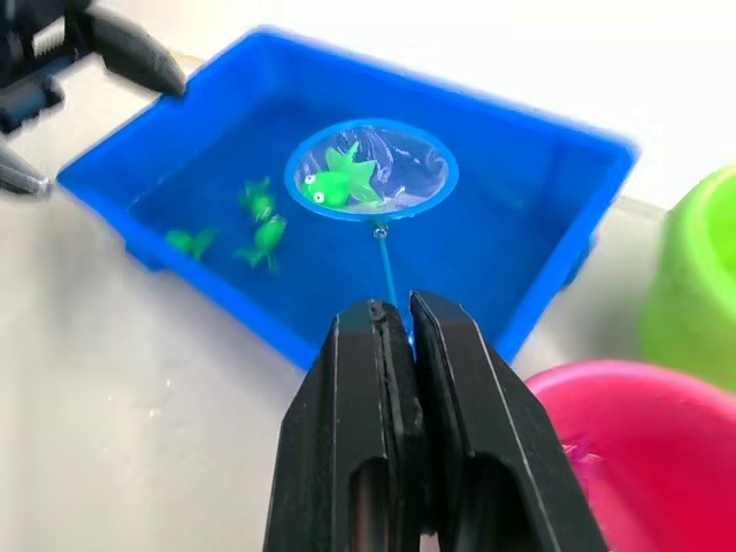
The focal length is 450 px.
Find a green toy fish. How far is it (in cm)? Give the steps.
Pixel: (328, 189)
Opposite edges: (303, 182), (372, 171)
Size in the image = √((372 - 303)² + (182 - 171)²) = 70 px
Actual size ≈ 3.5 cm
Depth = focal length × actual size / size in the image = 450 × 3.5 / 70 = 22.5 cm
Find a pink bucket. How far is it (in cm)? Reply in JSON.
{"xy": [639, 472], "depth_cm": 18.3}
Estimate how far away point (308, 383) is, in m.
0.067
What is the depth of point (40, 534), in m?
0.242
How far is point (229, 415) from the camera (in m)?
0.264
